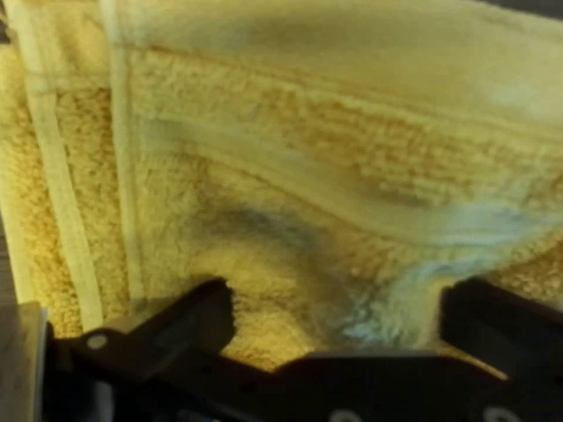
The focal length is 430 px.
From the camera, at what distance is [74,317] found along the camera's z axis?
12.9 centimetres

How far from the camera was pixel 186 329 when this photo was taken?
0.357 ft

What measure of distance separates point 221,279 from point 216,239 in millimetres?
13

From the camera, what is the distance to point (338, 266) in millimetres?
126

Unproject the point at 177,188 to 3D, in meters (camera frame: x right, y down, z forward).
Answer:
(-0.030, -0.006, 0.120)

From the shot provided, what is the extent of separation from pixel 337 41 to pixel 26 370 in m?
0.10

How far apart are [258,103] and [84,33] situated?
46 mm

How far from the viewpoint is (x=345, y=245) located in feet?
0.40

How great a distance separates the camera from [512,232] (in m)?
0.12

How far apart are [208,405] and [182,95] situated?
2.91 inches

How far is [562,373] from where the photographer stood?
0.271 ft

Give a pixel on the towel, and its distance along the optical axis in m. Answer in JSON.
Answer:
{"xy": [284, 170], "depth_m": 0.117}

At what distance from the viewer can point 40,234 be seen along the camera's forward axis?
0.390 feet

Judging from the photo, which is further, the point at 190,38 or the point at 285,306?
the point at 285,306

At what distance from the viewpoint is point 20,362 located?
0.08 meters

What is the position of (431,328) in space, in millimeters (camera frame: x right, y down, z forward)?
(44, 35, 131)
